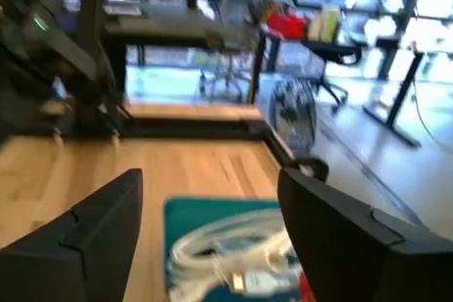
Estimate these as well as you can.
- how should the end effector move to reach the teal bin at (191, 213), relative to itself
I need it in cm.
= left by 0.4; down by 17.2; forward by 21.9
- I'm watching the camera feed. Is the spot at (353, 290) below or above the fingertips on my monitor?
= below
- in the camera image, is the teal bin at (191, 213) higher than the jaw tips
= no
